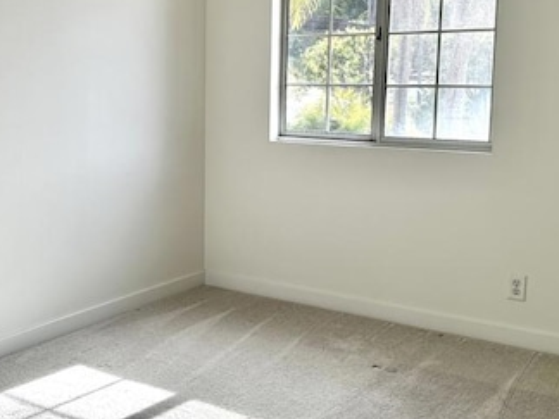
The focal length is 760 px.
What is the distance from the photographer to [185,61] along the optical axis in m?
4.27

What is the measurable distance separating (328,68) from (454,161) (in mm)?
860

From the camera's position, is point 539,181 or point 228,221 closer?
point 539,181

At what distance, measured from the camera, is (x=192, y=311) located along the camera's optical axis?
162 inches

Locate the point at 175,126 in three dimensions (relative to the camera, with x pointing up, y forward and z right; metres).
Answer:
(0.47, 4.26, -0.60)

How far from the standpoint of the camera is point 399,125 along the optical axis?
4.01m

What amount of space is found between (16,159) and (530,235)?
2.41m

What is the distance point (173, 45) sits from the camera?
4164 mm

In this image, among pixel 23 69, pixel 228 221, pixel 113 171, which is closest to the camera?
pixel 23 69

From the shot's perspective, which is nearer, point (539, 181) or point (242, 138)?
point (539, 181)

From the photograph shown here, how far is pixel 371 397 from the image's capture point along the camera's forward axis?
3.15 m

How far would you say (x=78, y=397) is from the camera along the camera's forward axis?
9.71ft

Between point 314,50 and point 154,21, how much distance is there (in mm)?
902

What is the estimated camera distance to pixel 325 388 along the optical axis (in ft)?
10.5

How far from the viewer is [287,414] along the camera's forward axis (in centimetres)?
295

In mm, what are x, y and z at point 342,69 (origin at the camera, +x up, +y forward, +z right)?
(760, 4139, 336)

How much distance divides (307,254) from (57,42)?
181 centimetres

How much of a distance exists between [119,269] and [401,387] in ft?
5.16

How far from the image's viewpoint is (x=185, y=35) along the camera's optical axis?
4.25m

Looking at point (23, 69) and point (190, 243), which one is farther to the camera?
point (190, 243)

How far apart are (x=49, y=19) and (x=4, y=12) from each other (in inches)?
10.4

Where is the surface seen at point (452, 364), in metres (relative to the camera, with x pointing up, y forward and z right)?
(-0.68, 3.56, 0.76)

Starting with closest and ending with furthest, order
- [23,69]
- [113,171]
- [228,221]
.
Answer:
1. [23,69]
2. [113,171]
3. [228,221]
